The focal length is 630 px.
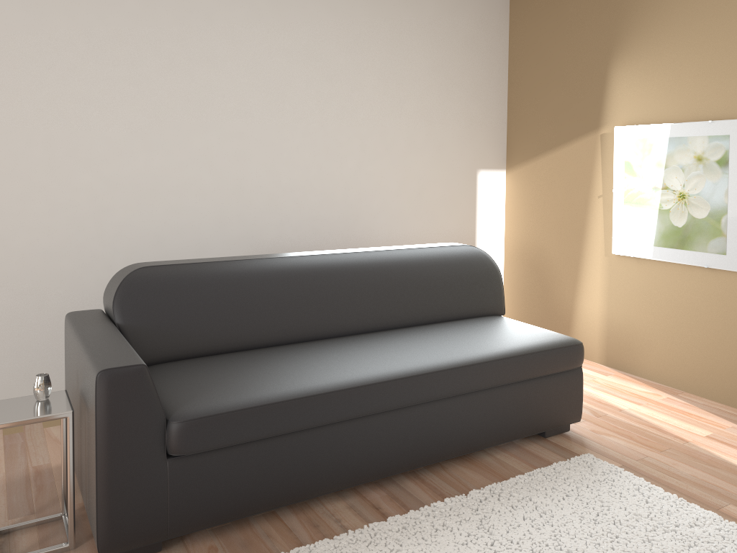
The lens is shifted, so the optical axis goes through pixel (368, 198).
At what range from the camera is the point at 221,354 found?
2695mm

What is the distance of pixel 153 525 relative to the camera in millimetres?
2043

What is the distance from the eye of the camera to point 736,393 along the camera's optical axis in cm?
343

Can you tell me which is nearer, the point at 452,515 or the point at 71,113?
the point at 452,515

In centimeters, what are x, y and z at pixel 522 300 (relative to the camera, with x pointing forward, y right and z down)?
(480, 117, 78)

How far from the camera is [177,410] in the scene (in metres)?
2.10

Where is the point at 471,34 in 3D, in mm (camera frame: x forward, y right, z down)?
(4694, 760, -1209)

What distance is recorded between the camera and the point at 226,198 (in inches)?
149

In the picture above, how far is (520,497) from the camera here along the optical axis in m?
2.40

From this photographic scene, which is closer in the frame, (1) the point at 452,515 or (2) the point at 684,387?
(1) the point at 452,515

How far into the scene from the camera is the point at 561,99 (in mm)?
4454

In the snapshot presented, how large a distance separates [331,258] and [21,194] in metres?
1.62

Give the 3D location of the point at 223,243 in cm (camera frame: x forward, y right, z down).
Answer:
(379, -87, 27)

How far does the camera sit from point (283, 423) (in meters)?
2.23

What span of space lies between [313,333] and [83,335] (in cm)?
100

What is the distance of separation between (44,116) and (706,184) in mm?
3578

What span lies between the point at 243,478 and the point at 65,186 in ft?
6.32

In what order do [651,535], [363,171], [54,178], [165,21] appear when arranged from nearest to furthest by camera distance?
1. [651,535]
2. [54,178]
3. [165,21]
4. [363,171]

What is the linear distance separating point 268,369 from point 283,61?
209cm

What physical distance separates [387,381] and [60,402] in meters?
1.16

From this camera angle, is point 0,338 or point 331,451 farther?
point 0,338

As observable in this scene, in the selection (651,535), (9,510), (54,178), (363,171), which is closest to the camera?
(651,535)

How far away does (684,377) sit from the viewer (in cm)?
369
